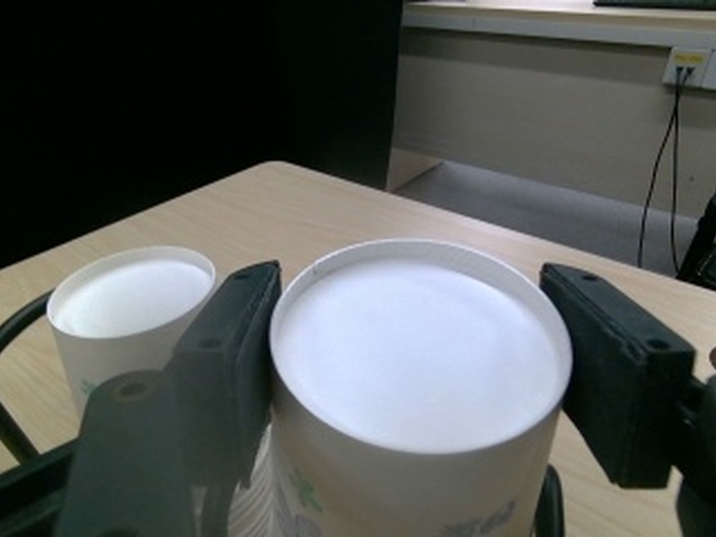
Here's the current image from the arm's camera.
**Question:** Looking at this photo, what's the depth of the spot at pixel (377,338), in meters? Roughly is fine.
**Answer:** 0.08 m

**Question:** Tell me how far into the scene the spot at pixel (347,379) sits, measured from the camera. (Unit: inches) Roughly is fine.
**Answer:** 3 in

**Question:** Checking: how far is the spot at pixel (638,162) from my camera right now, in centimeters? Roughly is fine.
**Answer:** 129 cm

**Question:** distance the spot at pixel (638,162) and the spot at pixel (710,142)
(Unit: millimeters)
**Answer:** 162 mm

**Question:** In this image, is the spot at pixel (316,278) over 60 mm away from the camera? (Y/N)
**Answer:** Y

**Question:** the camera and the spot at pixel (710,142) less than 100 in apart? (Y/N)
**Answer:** Y

